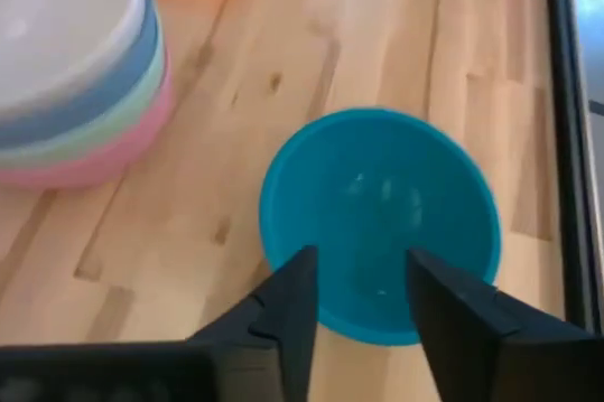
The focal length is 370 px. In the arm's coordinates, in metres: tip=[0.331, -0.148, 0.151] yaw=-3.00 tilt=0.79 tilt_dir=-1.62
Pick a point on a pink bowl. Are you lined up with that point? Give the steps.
Pink bowl: pixel (86, 171)
Where the gripper would land if lowered vertically: (308, 317)
Gap right in the image ≈ -0.139 m
Gap up in the image ≈ 0.073 m
Image right, in the arm's axes = (cos(yaw), sin(yaw)) = (cos(-3.00), sin(-3.00)) = (-0.990, -0.141)
Image up, in the arm's axes = (-sin(yaw), cos(yaw)) = (0.141, -0.990)
Move = gap right × image right + gap up × image up = -0.139 × (-0.990, -0.141) + 0.073 × (0.141, -0.990) = (0.148, -0.053) m
Goal = tip + move = (0.331, -0.148) + (0.148, -0.053) = (0.479, -0.201) m
Length of the move = √(0.148² + (-0.053)²) = 0.157 m
Lined up (within 0.02 m)? 0.157 ≥ 0.02, so no
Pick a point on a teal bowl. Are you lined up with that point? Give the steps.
Teal bowl: pixel (375, 189)
Where the gripper would land if lowered vertically: (308, 317)
Gap right in the image ≈ 0.049 m
Gap up in the image ≈ 0.095 m
Image right, in the arm's axes = (cos(yaw), sin(yaw)) = (cos(-3.00), sin(-3.00)) = (-0.990, -0.141)
Image up, in the arm's axes = (-sin(yaw), cos(yaw)) = (0.141, -0.990)
Move = gap right × image right + gap up × image up = 0.049 × (-0.990, -0.141) + 0.095 × (0.141, -0.990) = (-0.035, -0.101) m
Goal = tip + move = (0.331, -0.148) + (-0.035, -0.101) = (0.296, -0.249) m
Length of the move = √((-0.035)² + (-0.101)²) = 0.107 m
Lined up (within 0.02 m)? 0.107 ≥ 0.02, so no
